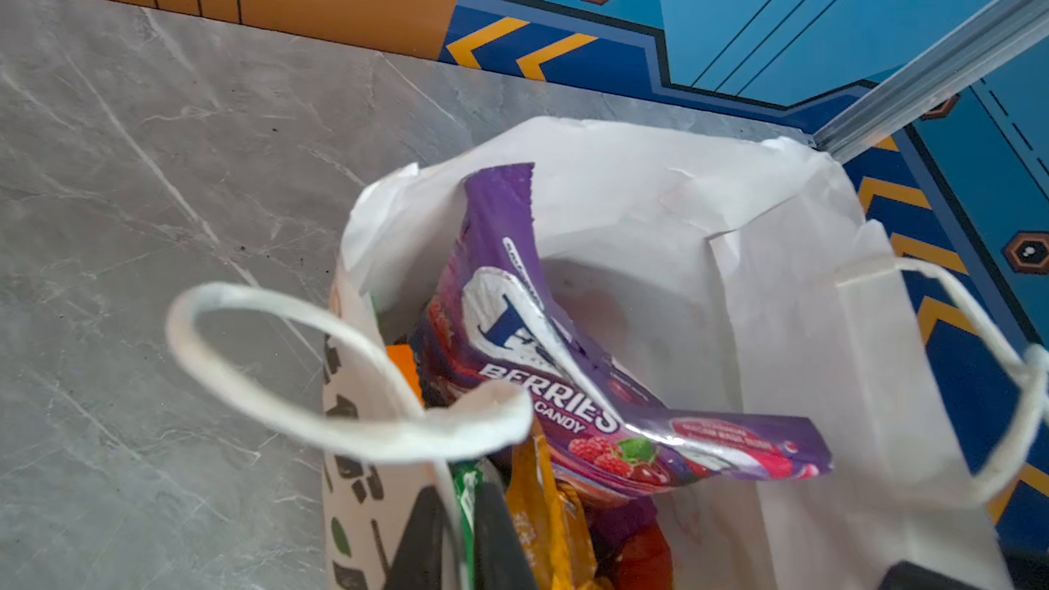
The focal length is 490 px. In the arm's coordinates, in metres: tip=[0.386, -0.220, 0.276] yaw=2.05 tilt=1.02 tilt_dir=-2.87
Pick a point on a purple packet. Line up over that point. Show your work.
Purple packet: pixel (630, 449)
Where the gripper would land: (456, 515)
Offset right in the image ≈ 0.065 m
Offset up in the image ≈ 0.017 m
Image right, in the arm's axes = (cos(yaw), sin(yaw)) = (cos(2.05), sin(2.05)) = (-0.461, 0.887)
Image up, in the arm's axes = (-sin(yaw), cos(yaw)) = (-0.887, -0.461)
Move = offset right × image right + offset up × image up = 0.065 × (-0.461, 0.887) + 0.017 × (-0.887, -0.461) = (-0.045, 0.050) m
New position = tip + move = (0.386, -0.220) + (-0.045, 0.050) = (0.341, -0.170) m
Length of the move = √((-0.045)² + 0.050²) = 0.067 m
Lined up to begin with (within 0.02 m)? 0.067 ≥ 0.02, so no
